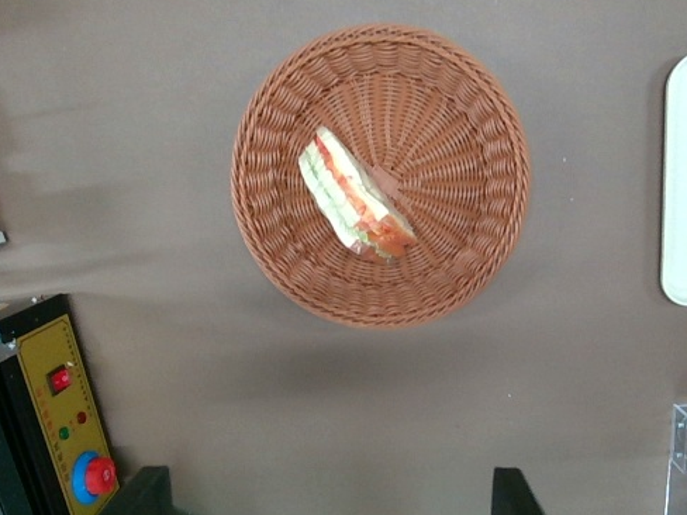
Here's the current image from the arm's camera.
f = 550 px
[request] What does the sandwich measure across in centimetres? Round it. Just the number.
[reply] 5
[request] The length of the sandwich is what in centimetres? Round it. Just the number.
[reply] 14
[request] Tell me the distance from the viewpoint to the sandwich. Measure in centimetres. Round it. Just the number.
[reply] 49
